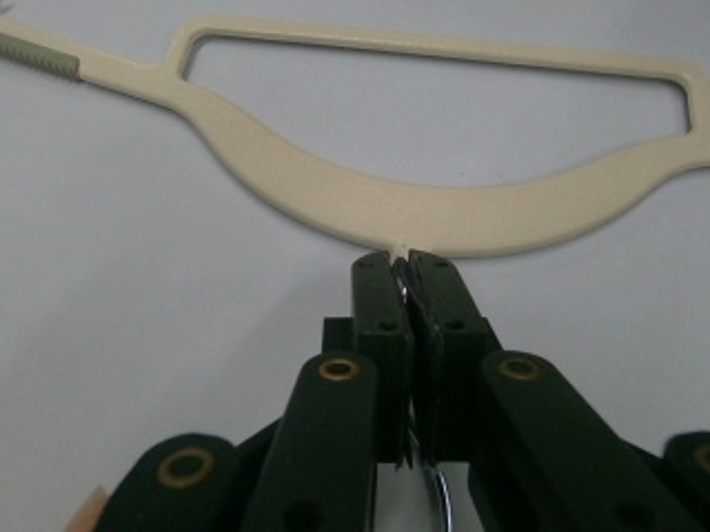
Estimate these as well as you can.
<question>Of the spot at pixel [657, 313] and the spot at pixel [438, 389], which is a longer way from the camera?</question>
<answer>The spot at pixel [657, 313].</answer>
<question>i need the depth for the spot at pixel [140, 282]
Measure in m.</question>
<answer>0.116 m.</answer>
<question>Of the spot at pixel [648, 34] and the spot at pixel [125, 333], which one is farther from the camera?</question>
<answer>The spot at pixel [648, 34].</answer>
